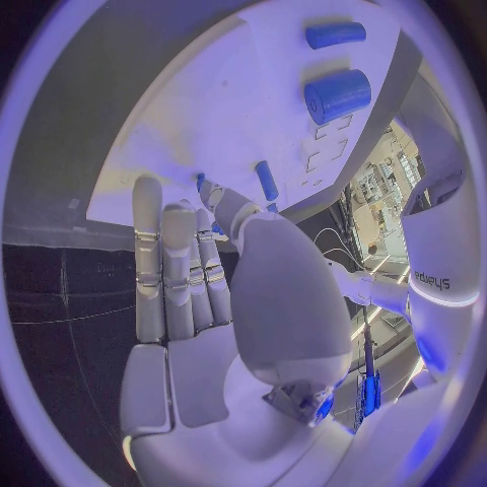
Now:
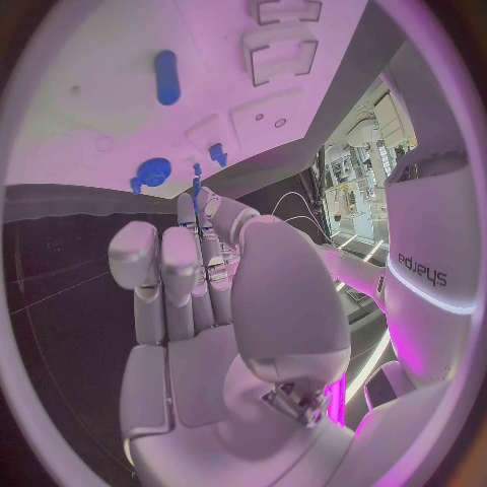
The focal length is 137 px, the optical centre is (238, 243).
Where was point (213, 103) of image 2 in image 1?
[274, 177]
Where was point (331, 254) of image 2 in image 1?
[362, 279]
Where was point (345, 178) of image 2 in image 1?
[371, 197]
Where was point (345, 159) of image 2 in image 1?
[369, 178]
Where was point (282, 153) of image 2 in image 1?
[317, 197]
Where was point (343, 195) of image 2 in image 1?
[372, 216]
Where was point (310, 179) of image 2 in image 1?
[339, 210]
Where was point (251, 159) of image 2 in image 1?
[291, 207]
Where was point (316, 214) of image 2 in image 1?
[347, 243]
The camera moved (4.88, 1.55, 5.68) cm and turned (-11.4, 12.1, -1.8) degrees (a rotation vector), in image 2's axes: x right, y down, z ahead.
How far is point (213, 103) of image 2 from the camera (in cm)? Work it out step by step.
In image 1: (274, 177)
Lens distortion: too large to triangulate
Estimated depth: about 13.1 cm
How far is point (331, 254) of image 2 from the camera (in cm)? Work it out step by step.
In image 1: (362, 279)
Lens distortion: too large to triangulate
Estimated depth: about 49.4 cm
